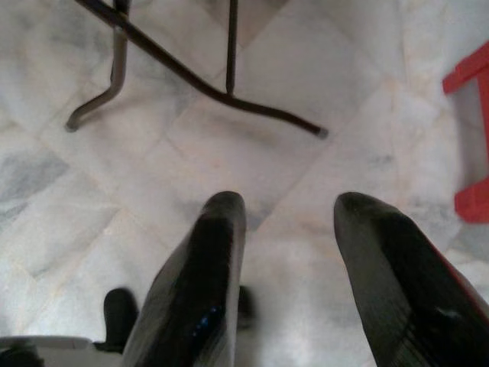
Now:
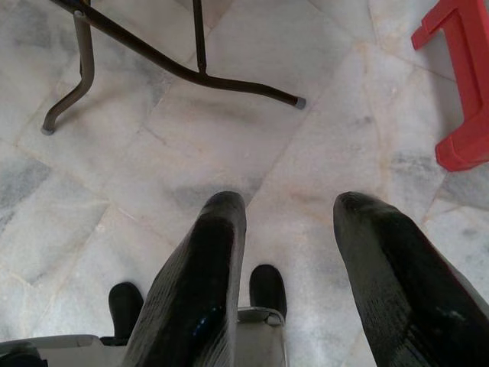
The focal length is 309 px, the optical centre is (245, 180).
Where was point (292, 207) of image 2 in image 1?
[301, 237]
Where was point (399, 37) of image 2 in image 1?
[429, 79]
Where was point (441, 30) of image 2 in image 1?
[475, 78]
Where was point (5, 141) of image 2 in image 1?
[29, 133]
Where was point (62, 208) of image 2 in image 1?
[73, 206]
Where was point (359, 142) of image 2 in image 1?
[377, 180]
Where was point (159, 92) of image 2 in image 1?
[183, 103]
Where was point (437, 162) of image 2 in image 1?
[455, 211]
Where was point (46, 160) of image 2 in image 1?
[64, 157]
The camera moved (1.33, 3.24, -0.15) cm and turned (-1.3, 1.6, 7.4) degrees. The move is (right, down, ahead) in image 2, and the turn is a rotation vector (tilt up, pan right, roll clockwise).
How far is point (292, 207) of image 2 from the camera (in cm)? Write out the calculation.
Match in image 1: (301, 237)
Lens distortion: small
Corrected for the turn = (301, 237) rotated by (1.3, -1.6, -7.4) degrees = (298, 222)
Parallax in y = 222 - 207 = 15 px
Pixels from centre = 222 - 180 = 42 px
Depth = (focal length * move down - pixels from centre * move ahead) / parallax = (309 * 3.24 - 42 * (-0.15)) / 15 = (1001.16 - (-6.3)) / 15 = 1007.46 / 15 = 67.2 cm
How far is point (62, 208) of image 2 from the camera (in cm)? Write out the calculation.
Match in image 1: (73, 206)
Lens distortion: small
Corrected for the turn = (73, 206) rotated by (1.3, -1.6, -7.4) degrees = (66, 222)
Parallax in y = 222 - 208 = 14 px
Pixels from centre = 222 - 180 = 42 px
Depth = (focal length * move down - pixels from centre * move ahead) / parallax = (309 * 3.24 - 42 * (-0.15)) / 14 = (1001.16 - (-6.3)) / 14 = 1007.46 / 14 = 72.0 cm
